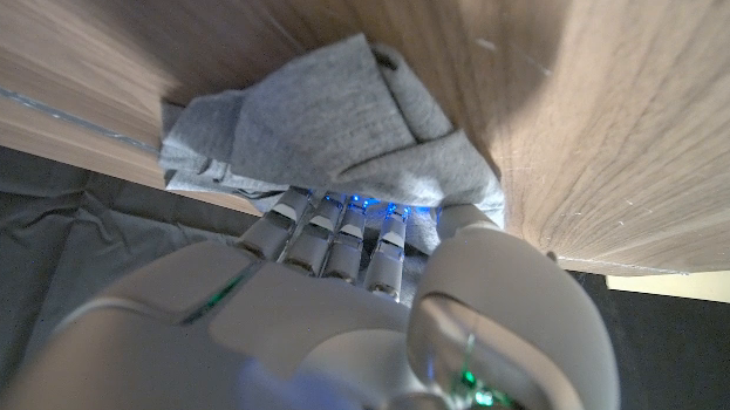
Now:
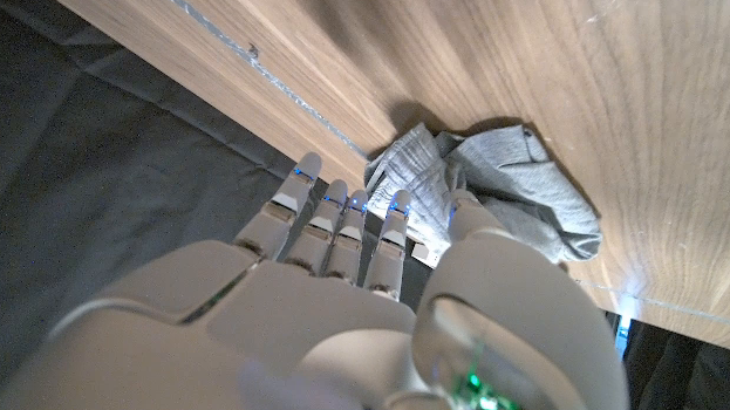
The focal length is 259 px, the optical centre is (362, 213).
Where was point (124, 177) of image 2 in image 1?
out of view
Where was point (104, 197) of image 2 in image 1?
out of view
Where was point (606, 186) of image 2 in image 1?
[569, 170]
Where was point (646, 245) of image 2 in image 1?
[569, 228]
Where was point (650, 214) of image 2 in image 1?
[607, 202]
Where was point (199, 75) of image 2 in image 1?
out of view
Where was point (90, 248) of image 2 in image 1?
out of view
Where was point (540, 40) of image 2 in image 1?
out of view
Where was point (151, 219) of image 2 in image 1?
out of view
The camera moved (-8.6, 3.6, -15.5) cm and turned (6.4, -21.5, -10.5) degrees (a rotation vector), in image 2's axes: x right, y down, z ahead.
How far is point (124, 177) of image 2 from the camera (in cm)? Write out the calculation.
Same point in image 1: out of view, so can't triangulate
Depth ≈ 41.7 cm
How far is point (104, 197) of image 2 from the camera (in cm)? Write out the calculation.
Same point in image 1: out of view, so can't triangulate
Depth ≈ 40.4 cm
